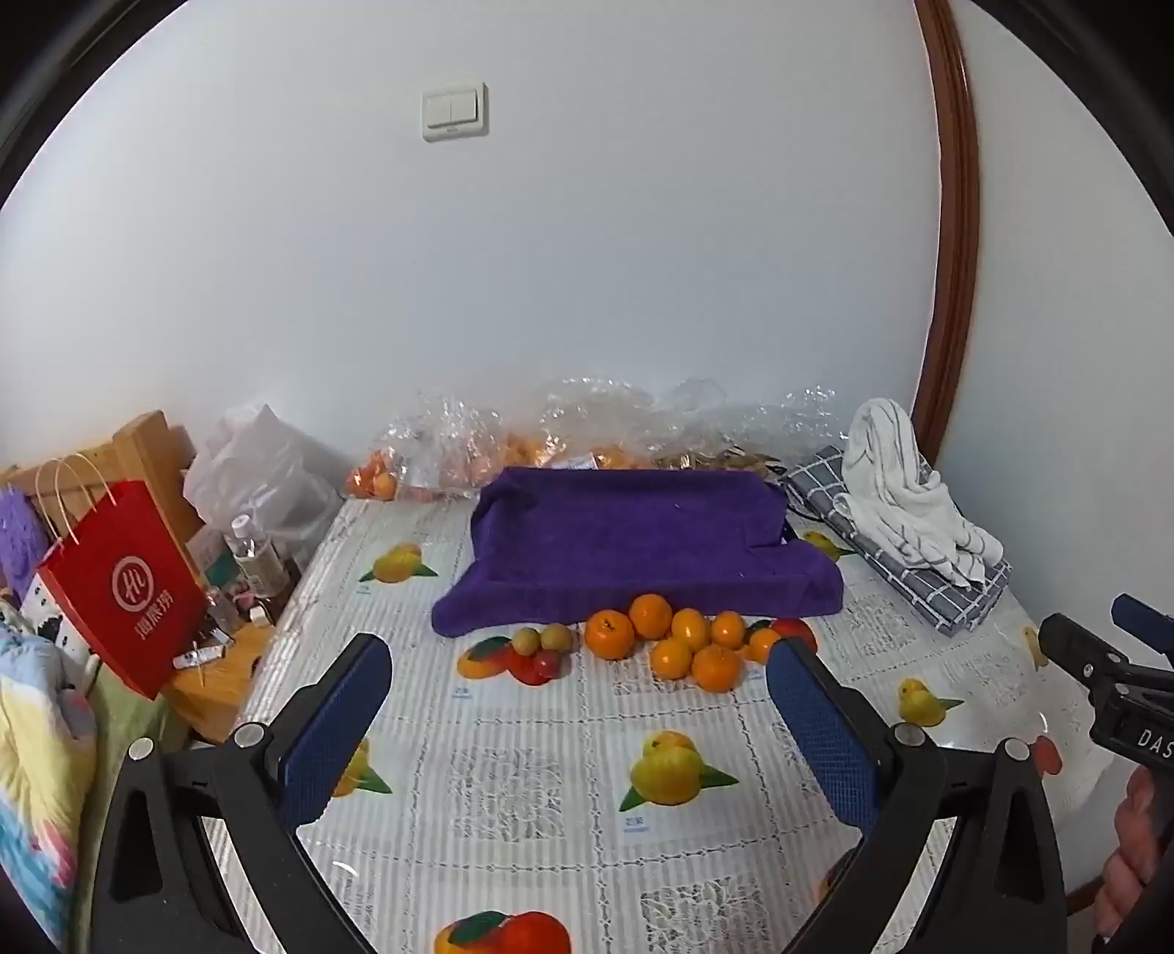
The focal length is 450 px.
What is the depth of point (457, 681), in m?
0.344
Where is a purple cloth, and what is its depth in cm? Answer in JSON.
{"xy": [564, 544], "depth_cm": 49.2}
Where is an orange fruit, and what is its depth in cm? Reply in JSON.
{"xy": [609, 634], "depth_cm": 35.4}
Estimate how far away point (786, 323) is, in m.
0.587
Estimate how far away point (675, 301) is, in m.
0.572
